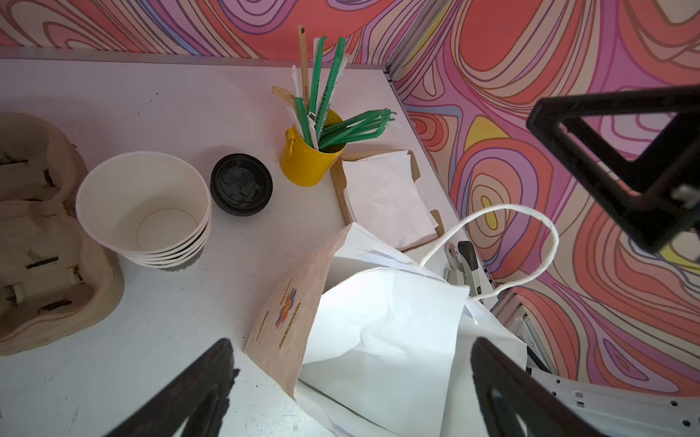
In which lateral direction, left or right, does the black lid sit relative to the gripper?
a: left
b: right
a
If the hand keeps moving straight where it points, how far until the fingertips are level with the black lid?
a: 605 millimeters
b: 323 millimeters
b
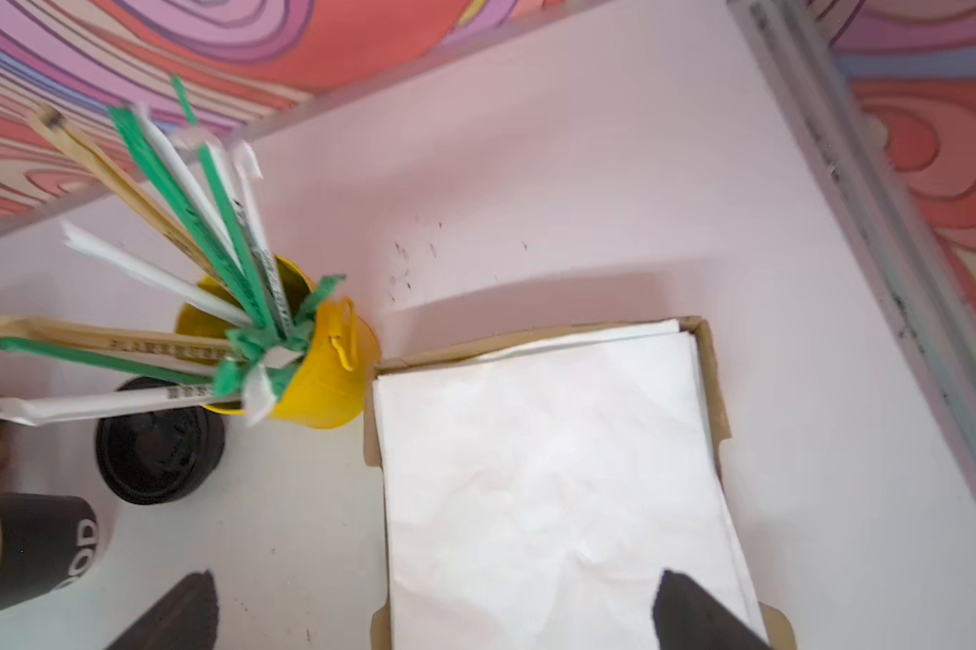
In which lateral direction, left or right, does the white paper sheet @ (553, 489) sit relative to the gripper?
a: right
b: left
a
If the hand keeps moving straight where it points, how far until the fingertips are level with the white paper sheet @ (553, 489)?
a: 90 millimeters
b: 160 millimeters
b
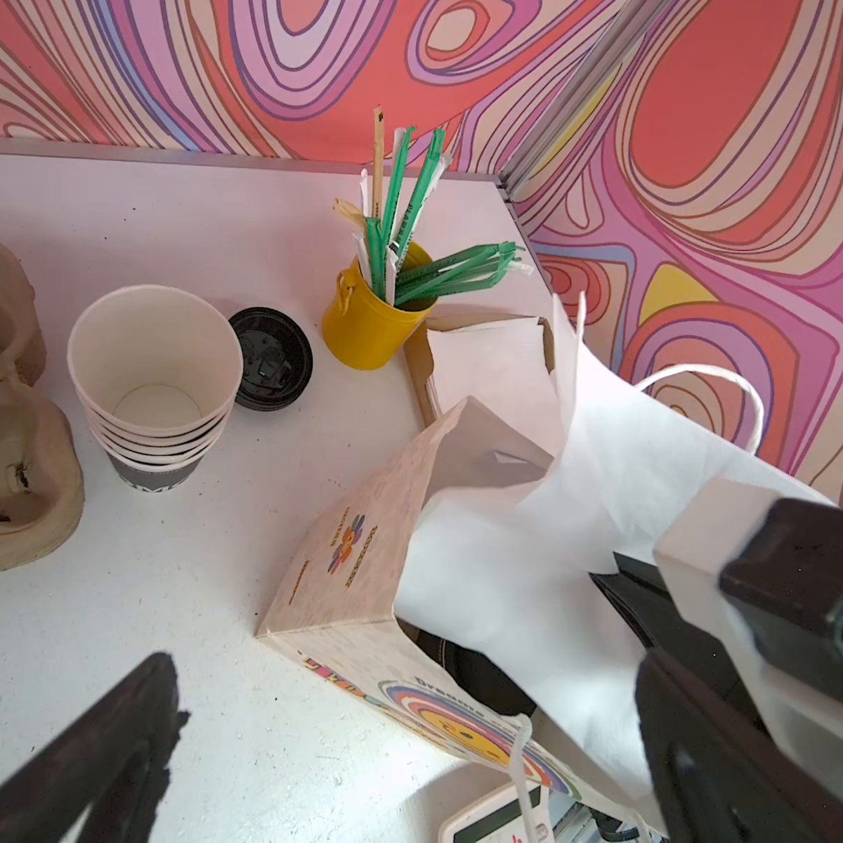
In which lateral direction, left or right, does the cup @ (367, 329) sit relative to the gripper?
a: left
b: right
a
If the hand keeps moving straight where it points, how far until the fingertips are level with the black lid?
a: 385 millimeters
b: 693 millimeters
a
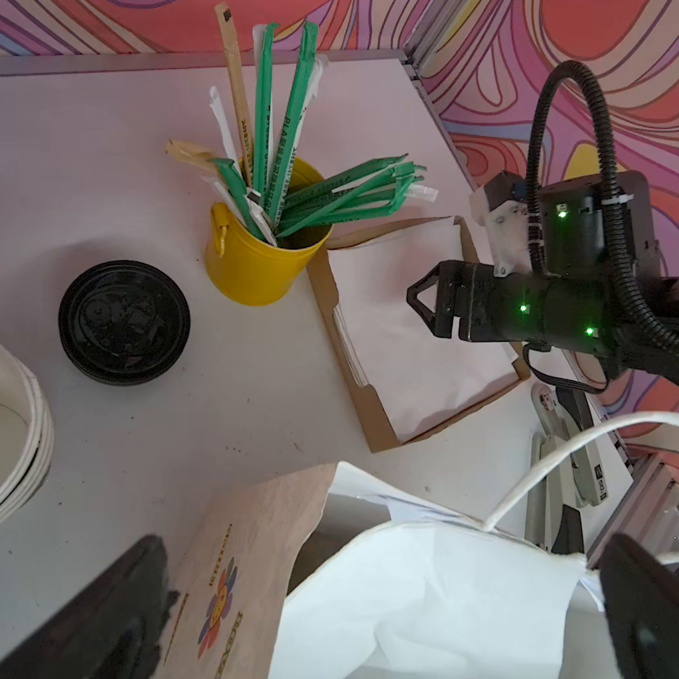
In which lateral direction, left or right, does the white napkin @ (431, 376) sit relative to the gripper?
a: left
b: right
b
If the hand keeps moving straight where it points, how far until the fingertips are level with the cardboard tray @ (382, 440)?
a: 173 millimeters
b: 107 millimeters
c: 277 millimeters
c
